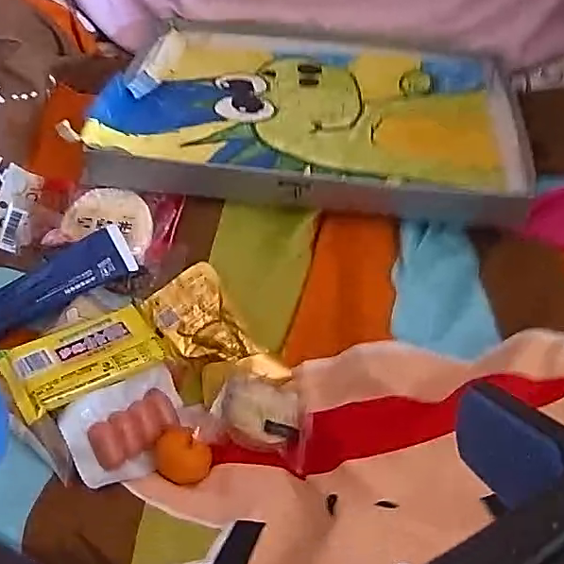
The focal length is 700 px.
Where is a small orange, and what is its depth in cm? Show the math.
Position in the image: (180, 455)
Edge pixels: (158, 439), (205, 475)
Apparent span = √((205 - 158)² + (475 - 439)²) = 59 px
Actual span ≈ 3.7 cm
Depth = focal length · actual span / apparent span = 700 · 3.7 / 59 = 43.9 cm
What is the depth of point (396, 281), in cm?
49.8
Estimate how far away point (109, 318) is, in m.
0.467
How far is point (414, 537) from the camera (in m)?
0.345
